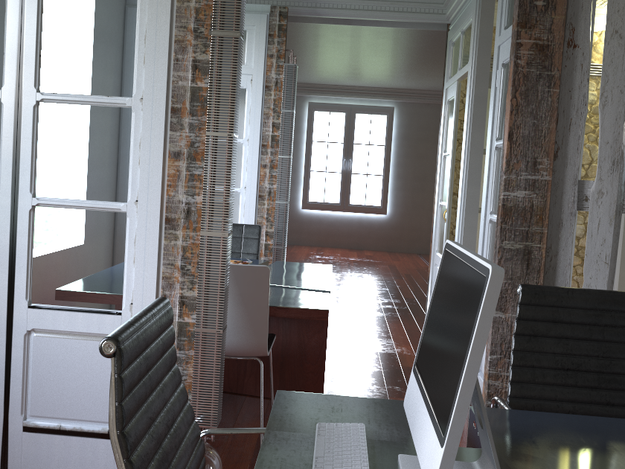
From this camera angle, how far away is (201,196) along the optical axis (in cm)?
265

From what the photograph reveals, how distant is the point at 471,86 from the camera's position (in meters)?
4.72

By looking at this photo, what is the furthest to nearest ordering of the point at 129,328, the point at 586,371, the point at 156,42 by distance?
1. the point at 156,42
2. the point at 586,371
3. the point at 129,328

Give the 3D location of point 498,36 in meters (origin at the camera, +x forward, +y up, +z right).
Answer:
(3.91, 1.18, 1.11)

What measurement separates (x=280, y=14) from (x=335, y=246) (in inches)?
280

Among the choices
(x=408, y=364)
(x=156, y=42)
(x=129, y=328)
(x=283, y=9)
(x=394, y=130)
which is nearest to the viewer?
(x=129, y=328)

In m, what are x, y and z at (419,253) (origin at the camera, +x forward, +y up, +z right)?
(12.34, -0.35, 1.99)

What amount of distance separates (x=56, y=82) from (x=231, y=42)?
750 millimetres

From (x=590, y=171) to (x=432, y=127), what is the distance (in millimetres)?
6310

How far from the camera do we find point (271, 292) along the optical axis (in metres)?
3.80

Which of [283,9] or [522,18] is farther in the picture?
[283,9]

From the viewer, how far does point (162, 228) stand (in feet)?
8.85

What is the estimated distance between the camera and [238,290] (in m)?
3.06

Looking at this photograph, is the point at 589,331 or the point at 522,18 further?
the point at 522,18

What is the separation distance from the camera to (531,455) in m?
1.55

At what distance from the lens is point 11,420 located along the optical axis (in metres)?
2.79

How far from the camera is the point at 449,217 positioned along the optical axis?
17.9ft

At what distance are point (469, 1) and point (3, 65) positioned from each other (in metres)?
3.55

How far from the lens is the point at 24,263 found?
273 centimetres

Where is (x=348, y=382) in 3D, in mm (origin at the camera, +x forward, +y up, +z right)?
(4383, -972, 237)

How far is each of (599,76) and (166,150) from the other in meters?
4.63

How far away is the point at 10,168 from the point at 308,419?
1767mm

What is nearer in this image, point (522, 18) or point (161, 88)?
point (522, 18)
